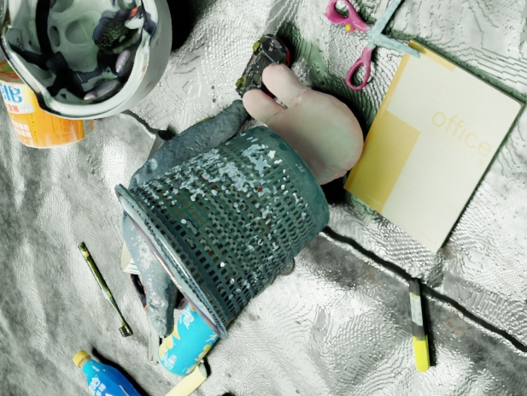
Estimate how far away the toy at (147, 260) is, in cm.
108.2
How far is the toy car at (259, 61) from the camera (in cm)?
98.6
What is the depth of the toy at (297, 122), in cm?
95.8
